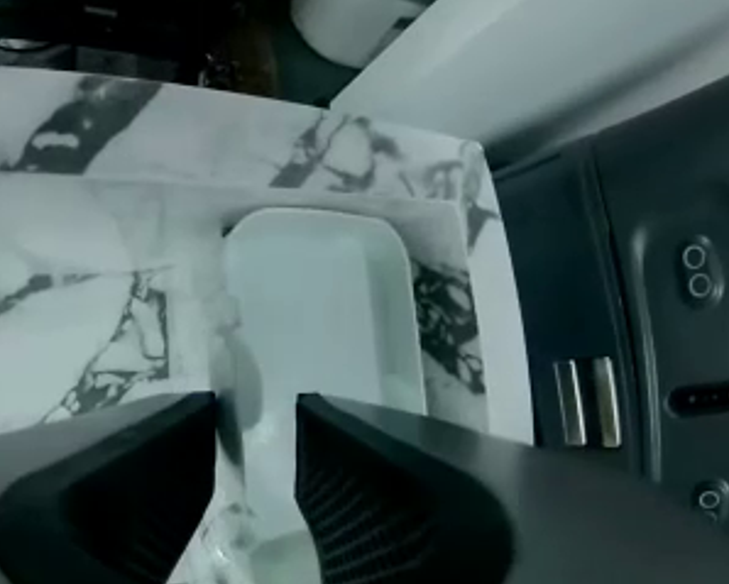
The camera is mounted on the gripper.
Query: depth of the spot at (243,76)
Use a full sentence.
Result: The spot at (243,76) appears at a camera distance of 0.682 meters.
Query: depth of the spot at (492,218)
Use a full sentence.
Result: The spot at (492,218) appears at a camera distance of 0.150 meters.
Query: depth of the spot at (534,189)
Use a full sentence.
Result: The spot at (534,189) appears at a camera distance of 0.436 meters.
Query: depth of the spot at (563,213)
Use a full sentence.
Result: The spot at (563,213) appears at a camera distance of 0.401 meters.
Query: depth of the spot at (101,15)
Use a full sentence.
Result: The spot at (101,15) appears at a camera distance of 0.412 meters.
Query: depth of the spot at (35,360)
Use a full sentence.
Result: The spot at (35,360) appears at a camera distance of 0.170 meters.
